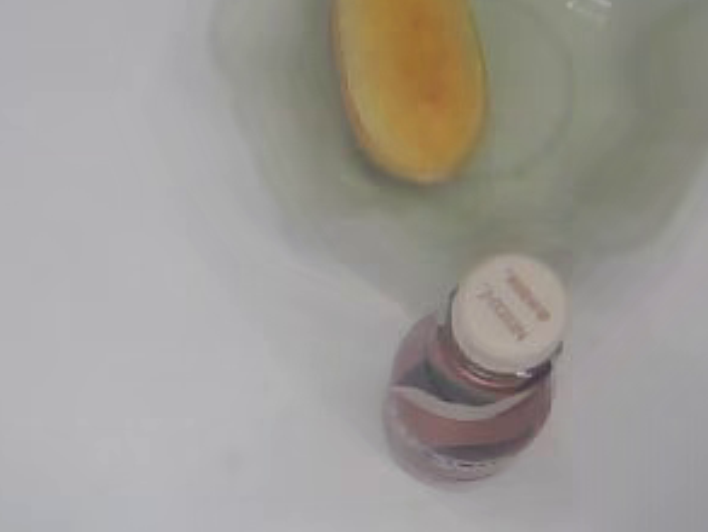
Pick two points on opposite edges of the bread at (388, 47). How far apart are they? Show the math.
Physical span ≈ 5.5 cm
Endpoints: (336, 56), (474, 33)
Apparent span = √((474 - 336)² + (56 - 33)²) = 140 px
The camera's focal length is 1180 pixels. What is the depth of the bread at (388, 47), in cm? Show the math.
Depth = focal length · physical span / apparent span = 1180 · 5.5 / 140 = 46.4 cm
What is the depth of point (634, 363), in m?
0.494
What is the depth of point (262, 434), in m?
0.494
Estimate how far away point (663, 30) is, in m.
0.507
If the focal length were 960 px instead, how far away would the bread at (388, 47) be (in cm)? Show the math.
Depth = focal length · physical span / apparent span = 960 · 5.5 / 140 = 37.7 cm
